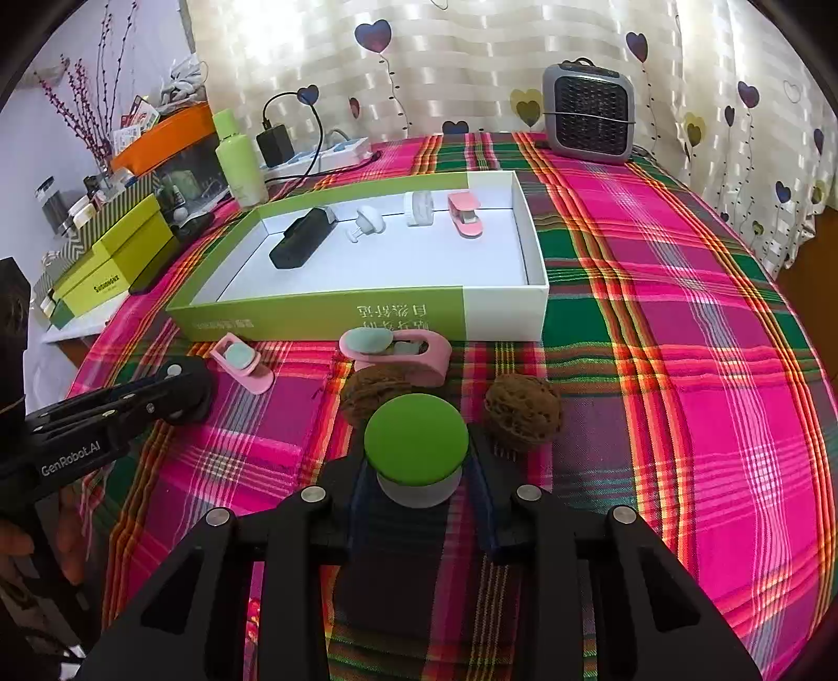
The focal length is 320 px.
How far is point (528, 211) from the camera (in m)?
0.171
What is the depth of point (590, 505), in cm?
9.9
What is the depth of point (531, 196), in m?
0.255
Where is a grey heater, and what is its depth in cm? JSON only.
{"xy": [588, 112], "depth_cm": 26.5}
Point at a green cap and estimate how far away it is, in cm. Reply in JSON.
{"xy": [416, 446], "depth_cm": 9.9}
